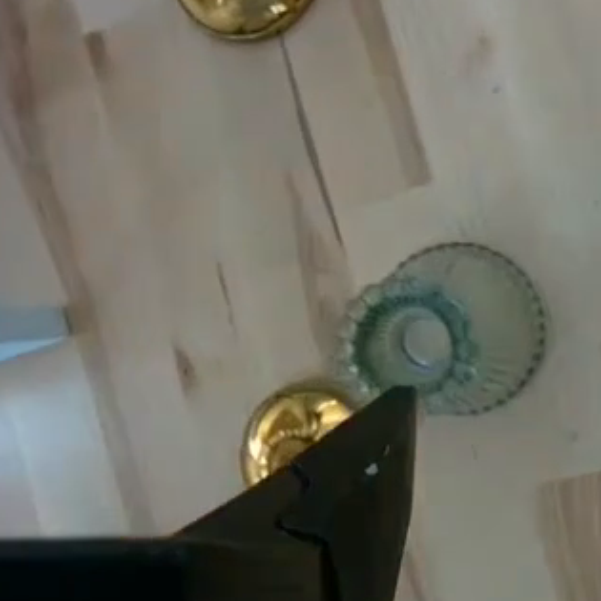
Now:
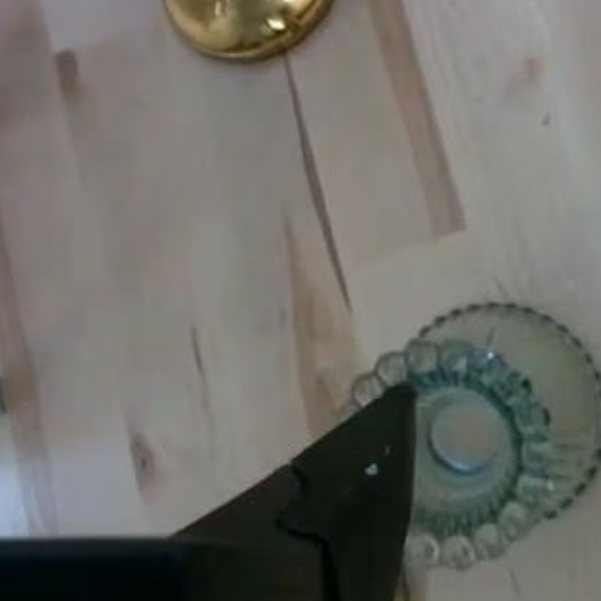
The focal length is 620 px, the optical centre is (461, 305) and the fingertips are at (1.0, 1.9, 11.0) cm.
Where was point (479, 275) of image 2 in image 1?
[444, 219]
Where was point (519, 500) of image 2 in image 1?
[467, 385]
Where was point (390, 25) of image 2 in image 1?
[366, 8]
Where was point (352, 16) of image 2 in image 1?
[334, 0]
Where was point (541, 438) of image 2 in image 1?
[486, 345]
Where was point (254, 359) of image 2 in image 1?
[268, 288]
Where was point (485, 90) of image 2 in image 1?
[447, 65]
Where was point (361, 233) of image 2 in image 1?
[349, 186]
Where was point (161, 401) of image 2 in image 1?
[197, 324]
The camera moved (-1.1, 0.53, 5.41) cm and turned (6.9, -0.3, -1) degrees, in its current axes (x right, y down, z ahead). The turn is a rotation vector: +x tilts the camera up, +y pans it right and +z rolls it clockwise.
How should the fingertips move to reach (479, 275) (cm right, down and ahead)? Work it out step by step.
Match in image 1: (444, 219)
Lens distortion: small
Corrected for the turn = (444, 219) rotated by (-6.9, 0.3, 1) degrees = (448, 294)
Disparity in x = 448 - 479 = -31 px
Pixels from centre = 448 - 461 = -13 px
Depth = (focal length · move right - pixels from centre · move ahead) / disparity = (620 · (-1.1) - (-13) · 5.41) / (-31) = (-682 - (-70.33)) / (-31) = -611.67 / (-31) = 19.7 cm
Right of the camera = (x - centre x) · depth / focal length = (479 - 461) · 19.7 / 620 = 0.6 cm
Down from the camera = (y - centre y) · depth / focal length = (275 - 305) · 19.7 / 620 = -1.0 cm
From the fingertips = (right, down, depth) - fingertips = (0.6, -1.0, 19.7) - (1.0, 1.9, 11.0) = (-0.4, -2.9, 8.7) cm
Between the fingers? no
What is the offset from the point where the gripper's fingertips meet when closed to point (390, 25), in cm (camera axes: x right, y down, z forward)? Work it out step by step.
Match in image 1: (366, 8)
Lens distortion: small
Corrected for the turn = (366, 8) rotated by (-6.9, 0.3, 1) degrees = (378, 94)
Disparity in y = 94 - 25 = 69 px
Pixels from centre = 94 - 305 = -211 px
Depth = (focal length · move down - pixels from centre · move ahead) / disparity = (620 · 0.53 - (-211) · 5.41) / 69 = (328.6 - (-1141.51)) / 69 = 1470.11 / 69 = 21.3 cm
Right of the camera = (x - centre x) · depth / focal length = (390 - 461) · 21.3 / 620 = -2.4 cm
Down from the camera = (y - centre y) · depth / focal length = (25 - 305) · 21.3 / 620 = -9.6 cm
From the fingertips = (right, down, depth) - fingertips = (-2.4, -9.6, 21.3) - (1.0, 1.9, 11.0) = (-3.4, -11.5, 10.3) cm
Between the fingers? no
